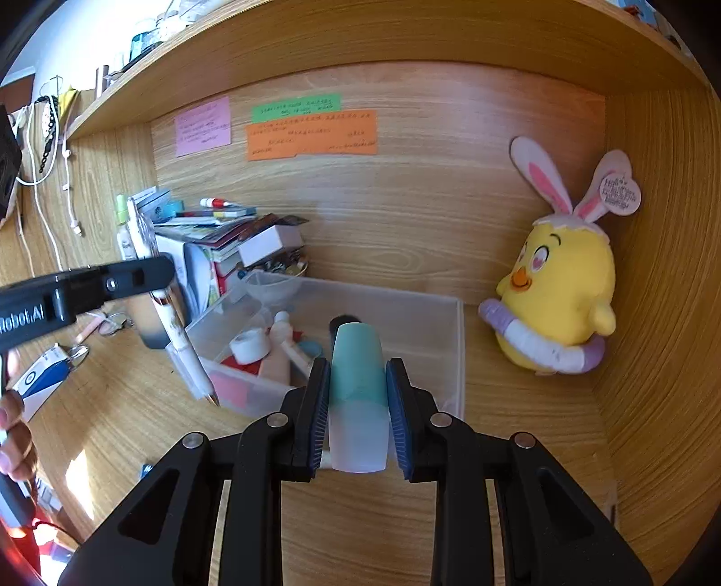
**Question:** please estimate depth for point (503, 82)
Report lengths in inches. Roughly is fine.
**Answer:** It's 9 inches away.

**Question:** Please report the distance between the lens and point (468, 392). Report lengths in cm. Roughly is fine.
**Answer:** It's 27 centimeters away.

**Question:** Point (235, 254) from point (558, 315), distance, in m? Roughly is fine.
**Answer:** 0.43 meters or so.

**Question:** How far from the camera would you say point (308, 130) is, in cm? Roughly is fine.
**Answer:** I'd say 34 centimeters.

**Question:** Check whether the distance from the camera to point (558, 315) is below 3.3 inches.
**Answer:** No.

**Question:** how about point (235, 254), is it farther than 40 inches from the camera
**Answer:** No.

